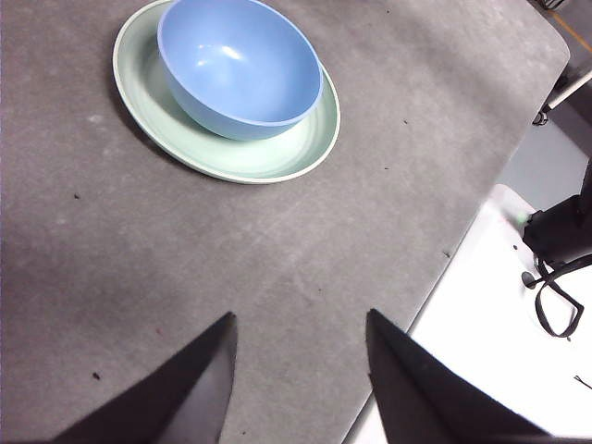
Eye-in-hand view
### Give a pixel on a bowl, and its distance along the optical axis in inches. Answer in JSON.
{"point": [241, 65], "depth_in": 15.9}

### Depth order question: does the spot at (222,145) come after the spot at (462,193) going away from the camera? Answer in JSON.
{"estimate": false}

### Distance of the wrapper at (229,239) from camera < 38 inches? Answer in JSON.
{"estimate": null}

